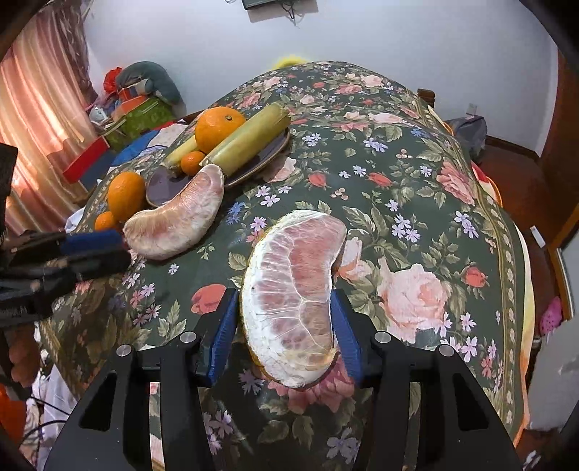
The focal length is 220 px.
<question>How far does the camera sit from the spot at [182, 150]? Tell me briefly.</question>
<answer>The distance between the lens and the spot at [182, 150] is 25.6 centimeters.</answer>
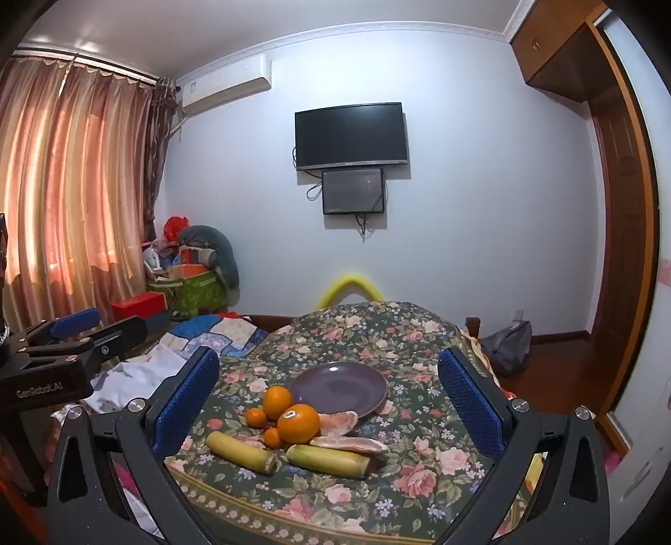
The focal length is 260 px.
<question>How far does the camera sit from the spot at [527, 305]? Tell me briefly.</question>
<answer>The distance between the lens and the spot at [527, 305] is 150.7 centimeters.</answer>
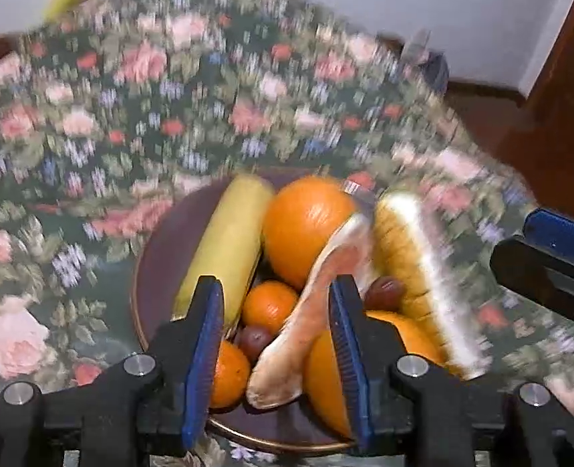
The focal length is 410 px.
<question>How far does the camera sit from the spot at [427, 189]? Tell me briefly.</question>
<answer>The distance between the lens and the spot at [427, 189] is 36.0 centimeters.</answer>
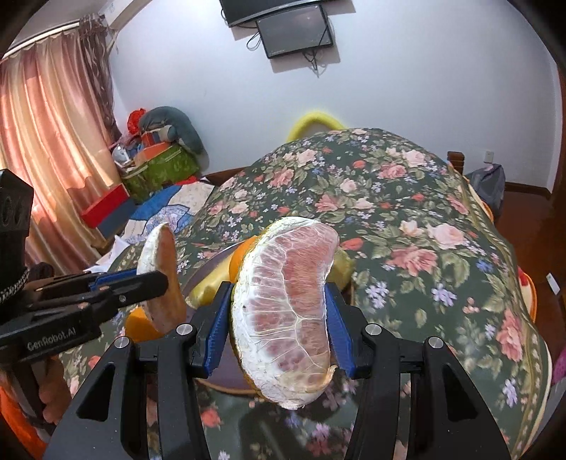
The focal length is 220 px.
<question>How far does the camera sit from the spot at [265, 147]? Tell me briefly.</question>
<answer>The distance between the lens and the spot at [265, 147] is 145.6 centimeters.</answer>
